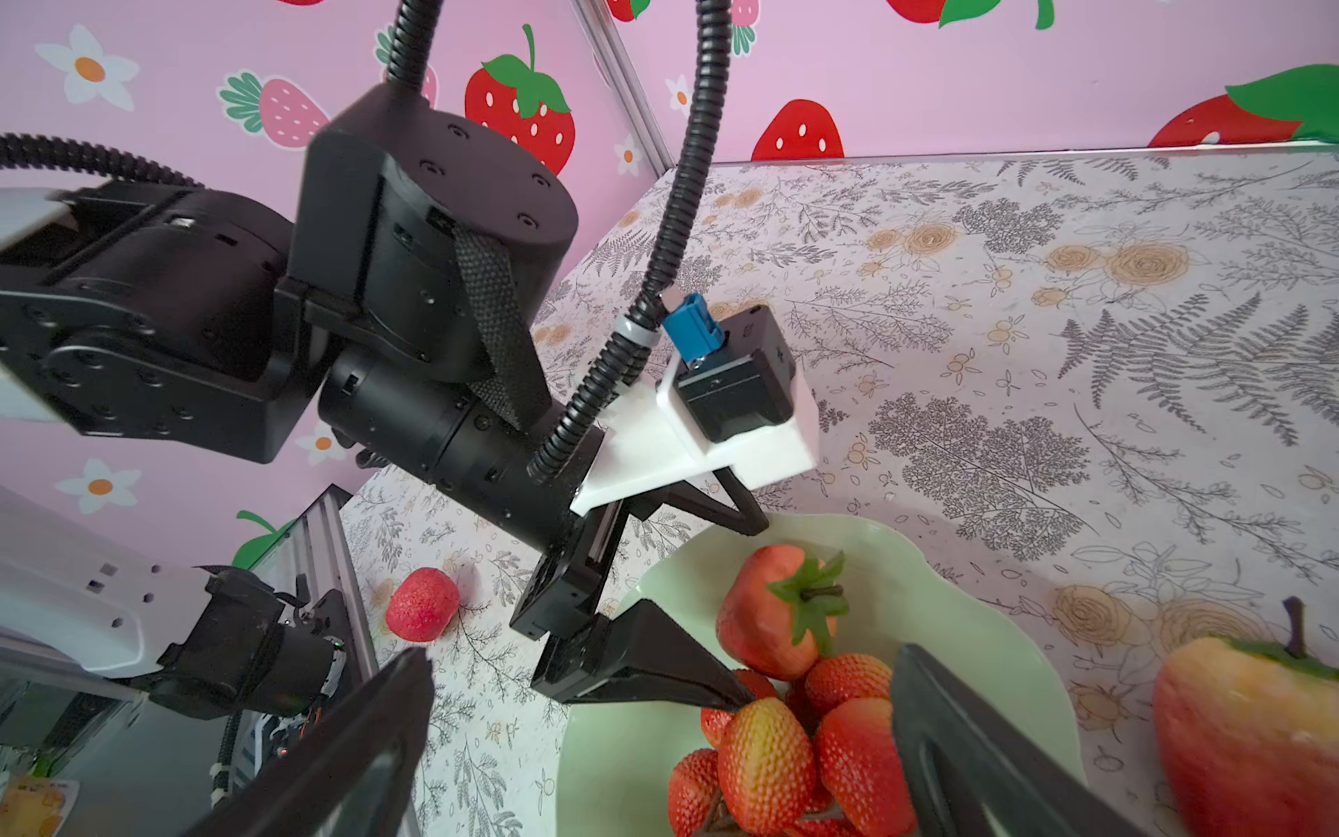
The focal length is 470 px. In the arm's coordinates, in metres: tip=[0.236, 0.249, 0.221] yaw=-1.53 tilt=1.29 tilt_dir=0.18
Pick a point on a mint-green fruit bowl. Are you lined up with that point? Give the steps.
Mint-green fruit bowl: at (625, 742)
Going straight down, the gripper lands at: (794, 776)
Offset right in the picture ≈ -0.101 m
Offset up in the picture ≈ 0.029 m
Picture right, in the arm's axes = (cos(yaw), sin(yaw)) = (cos(-1.53), sin(-1.53)) = (0.041, -0.999)
Picture up, in the arm's axes = (-sin(yaw), cos(yaw)) = (0.999, 0.041)
Move = offset right · picture right + offset up · picture up = -0.101 · (0.041, -0.999) + 0.029 · (0.999, 0.041) = (0.025, 0.102) m
Target = tip + move = (0.236, 0.249) + (0.025, 0.102) = (0.261, 0.351) m
Distance to move = √(0.025² + 0.102²) = 0.105 m
Lined up (within 0.02 m)? 0.105 ≥ 0.02, so no
